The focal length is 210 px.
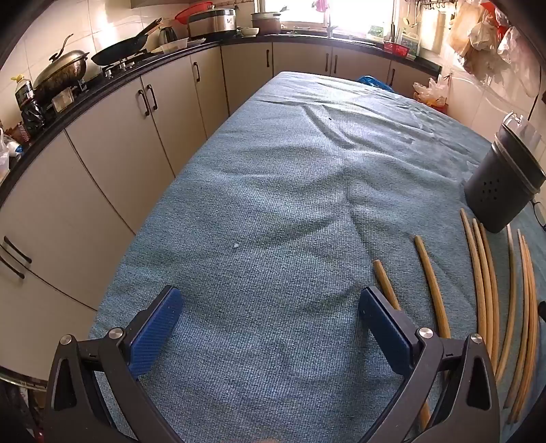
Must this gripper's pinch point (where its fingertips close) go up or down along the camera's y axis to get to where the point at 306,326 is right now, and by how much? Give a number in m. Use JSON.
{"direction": "down", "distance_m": 0.018}

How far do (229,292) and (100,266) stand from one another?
81.7 centimetres

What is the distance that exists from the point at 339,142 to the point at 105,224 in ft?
2.682

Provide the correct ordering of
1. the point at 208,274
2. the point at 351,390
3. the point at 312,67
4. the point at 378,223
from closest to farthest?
the point at 351,390 → the point at 208,274 → the point at 378,223 → the point at 312,67

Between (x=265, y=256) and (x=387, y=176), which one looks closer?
(x=265, y=256)

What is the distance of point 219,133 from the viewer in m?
0.208

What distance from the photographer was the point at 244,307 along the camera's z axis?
0.106 metres

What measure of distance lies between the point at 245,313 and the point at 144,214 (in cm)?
93.8

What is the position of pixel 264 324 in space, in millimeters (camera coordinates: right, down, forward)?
(-3, 51, 101)

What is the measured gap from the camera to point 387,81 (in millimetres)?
913

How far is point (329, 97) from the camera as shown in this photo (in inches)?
11.21

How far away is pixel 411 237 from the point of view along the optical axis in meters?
0.132

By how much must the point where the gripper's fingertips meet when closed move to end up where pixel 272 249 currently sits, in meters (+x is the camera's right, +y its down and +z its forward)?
(0.001, -0.021, -0.003)

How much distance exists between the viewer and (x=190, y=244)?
0.128 meters

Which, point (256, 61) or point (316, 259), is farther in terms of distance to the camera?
point (256, 61)

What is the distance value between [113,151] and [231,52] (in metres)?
1.019

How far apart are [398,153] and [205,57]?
1268mm

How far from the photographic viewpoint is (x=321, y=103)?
266 millimetres

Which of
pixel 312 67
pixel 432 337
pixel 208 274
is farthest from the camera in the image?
pixel 312 67

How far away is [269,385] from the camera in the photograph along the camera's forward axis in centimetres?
8.2

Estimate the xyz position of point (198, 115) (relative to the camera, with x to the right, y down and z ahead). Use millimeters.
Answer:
(-429, -663, 1059)

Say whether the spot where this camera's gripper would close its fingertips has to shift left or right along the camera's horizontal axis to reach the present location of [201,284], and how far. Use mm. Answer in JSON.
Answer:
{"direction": "left", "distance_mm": 40}

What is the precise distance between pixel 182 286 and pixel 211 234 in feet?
0.127

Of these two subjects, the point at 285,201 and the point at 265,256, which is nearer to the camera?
the point at 265,256

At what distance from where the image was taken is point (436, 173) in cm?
18.1

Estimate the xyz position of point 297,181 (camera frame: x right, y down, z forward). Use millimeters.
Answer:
(20, -37, 163)

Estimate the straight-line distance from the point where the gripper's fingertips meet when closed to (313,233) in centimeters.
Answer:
4.1
